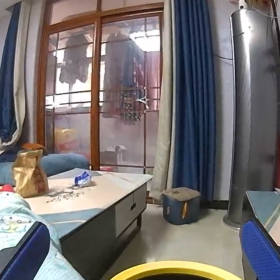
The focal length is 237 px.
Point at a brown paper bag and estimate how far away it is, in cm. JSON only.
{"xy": [29, 174], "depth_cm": 114.4}
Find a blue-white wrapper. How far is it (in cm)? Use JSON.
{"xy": [82, 178], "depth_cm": 142.0}
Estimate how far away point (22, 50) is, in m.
2.59
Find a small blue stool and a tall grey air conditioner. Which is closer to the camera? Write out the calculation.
Small blue stool: pixel (181, 206), depth ≈ 183.9 cm
Tall grey air conditioner: pixel (254, 116), depth ≈ 161.7 cm
Comparison: 161.7 < 183.9
Closer to the camera: tall grey air conditioner
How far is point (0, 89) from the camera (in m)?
2.54
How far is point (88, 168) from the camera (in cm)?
256.2
